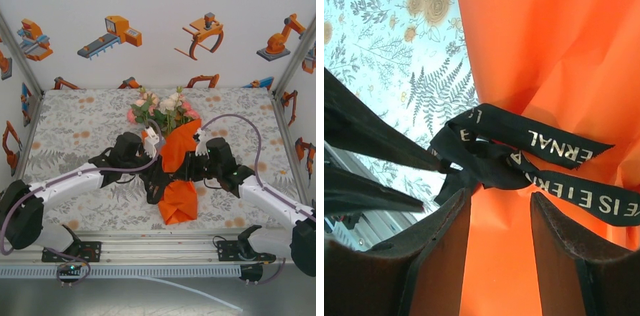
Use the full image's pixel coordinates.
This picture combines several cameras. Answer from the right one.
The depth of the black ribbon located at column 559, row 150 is 18.3 centimeters.
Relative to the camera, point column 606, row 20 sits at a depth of 17.7 centimeters.
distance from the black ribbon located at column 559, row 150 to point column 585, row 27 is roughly 9.3 centimeters
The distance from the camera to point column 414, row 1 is 37.2 centimeters.
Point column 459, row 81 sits 32.7 centimeters from the camera.
